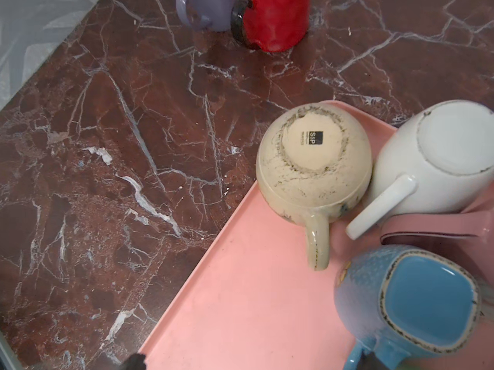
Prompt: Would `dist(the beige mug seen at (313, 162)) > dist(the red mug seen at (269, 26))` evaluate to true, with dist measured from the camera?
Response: no

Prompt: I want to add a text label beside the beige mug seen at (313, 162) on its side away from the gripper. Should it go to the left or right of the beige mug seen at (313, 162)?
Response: right

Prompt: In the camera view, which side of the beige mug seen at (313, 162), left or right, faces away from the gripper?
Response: right

